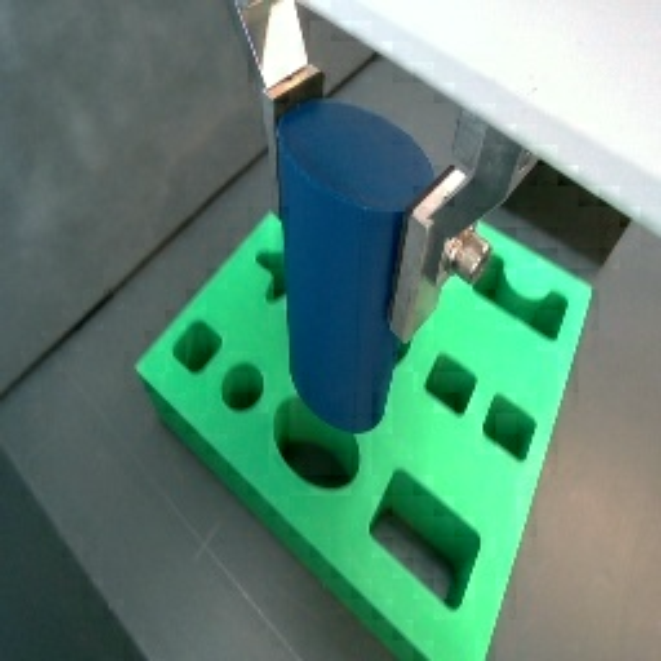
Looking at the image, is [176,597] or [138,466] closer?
[176,597]

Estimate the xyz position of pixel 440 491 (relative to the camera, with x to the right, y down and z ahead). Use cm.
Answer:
(6.5, 6.6, 22.4)

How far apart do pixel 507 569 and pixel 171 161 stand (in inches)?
14.07

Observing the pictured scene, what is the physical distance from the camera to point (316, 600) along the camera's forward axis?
0.243 metres

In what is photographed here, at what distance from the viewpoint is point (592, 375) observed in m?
0.320

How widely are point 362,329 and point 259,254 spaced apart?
0.166 meters

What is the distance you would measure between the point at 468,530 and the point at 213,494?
0.531ft

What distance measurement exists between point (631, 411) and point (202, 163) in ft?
1.311

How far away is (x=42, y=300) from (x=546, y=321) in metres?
0.390

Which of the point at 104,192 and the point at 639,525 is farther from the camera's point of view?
the point at 104,192

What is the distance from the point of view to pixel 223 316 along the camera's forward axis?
276 millimetres

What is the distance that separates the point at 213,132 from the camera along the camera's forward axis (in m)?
0.397

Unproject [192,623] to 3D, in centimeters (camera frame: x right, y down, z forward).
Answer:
(-7.7, 12.9, 23.7)

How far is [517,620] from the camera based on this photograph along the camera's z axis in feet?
0.788

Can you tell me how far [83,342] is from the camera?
0.324 metres

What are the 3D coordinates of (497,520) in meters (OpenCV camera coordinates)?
(0.095, 0.076, 0.218)

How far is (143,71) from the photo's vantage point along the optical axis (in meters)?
0.357

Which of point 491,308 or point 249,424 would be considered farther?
point 491,308

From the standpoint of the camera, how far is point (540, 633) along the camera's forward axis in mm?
237

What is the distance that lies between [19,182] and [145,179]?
0.304 feet

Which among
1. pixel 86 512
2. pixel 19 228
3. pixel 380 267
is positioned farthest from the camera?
pixel 19 228

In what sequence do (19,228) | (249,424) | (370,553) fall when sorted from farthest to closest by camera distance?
(19,228) → (249,424) → (370,553)

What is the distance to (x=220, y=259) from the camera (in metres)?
0.367
